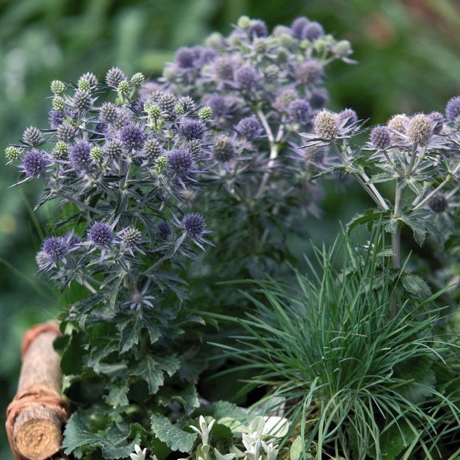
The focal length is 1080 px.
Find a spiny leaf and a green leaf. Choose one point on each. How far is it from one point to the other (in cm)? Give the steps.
Spiny leaf: at (172, 434), depth ≈ 59.8 cm
Green leaf: at (98, 439), depth ≈ 61.6 cm
Gap across the image ≈ 4.3 cm
Depth gap = 61.6 - 59.8 = 1.8 cm
Straight-line distance = sqrt(gap across the image^2 + depth gap^2) = sqrt(4.3^2 + 1.8^2) = 4.7 cm
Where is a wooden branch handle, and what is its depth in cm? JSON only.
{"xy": [38, 401], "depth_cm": 64.9}
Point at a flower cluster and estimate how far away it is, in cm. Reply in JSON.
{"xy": [117, 194], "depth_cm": 59.5}
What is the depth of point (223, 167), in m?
0.671
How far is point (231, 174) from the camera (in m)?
0.673
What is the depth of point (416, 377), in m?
0.608
